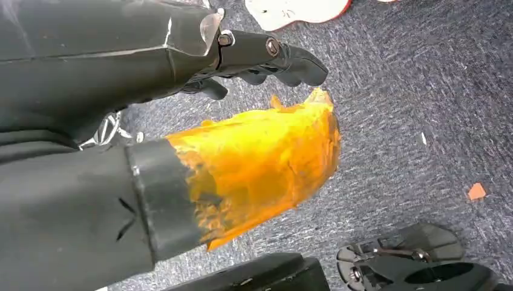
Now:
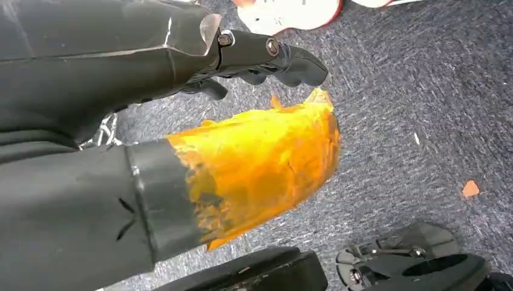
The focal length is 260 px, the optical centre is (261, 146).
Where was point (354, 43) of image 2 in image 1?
[363, 39]
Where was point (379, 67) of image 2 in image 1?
[388, 64]
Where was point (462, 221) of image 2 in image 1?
[466, 223]
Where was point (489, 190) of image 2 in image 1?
[495, 193]
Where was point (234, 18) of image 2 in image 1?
[241, 9]
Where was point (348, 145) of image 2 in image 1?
[353, 142]
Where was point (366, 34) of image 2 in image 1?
[377, 29]
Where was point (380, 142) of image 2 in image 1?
[386, 140]
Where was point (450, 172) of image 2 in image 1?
[456, 173]
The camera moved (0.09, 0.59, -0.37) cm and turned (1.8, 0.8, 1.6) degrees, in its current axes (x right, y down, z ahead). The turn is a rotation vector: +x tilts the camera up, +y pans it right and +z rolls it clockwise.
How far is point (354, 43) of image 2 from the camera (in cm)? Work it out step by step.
Same point in image 1: (363, 39)
Lens distortion: small
Corrected for the turn = (363, 39) rotated by (-1.8, -0.8, -1.6) degrees = (355, 46)
Disparity in y = 46 - 43 = 3 px, too small to triangulate
Depth by eye ≈ 55.8 cm
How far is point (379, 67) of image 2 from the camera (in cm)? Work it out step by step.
Same point in image 1: (388, 64)
Lens distortion: small
Corrected for the turn = (388, 64) rotated by (-1.8, -0.8, -1.6) degrees = (380, 70)
Disparity in y = 70 - 67 = 3 px, too small to triangulate
Depth by eye ≈ 52.4 cm
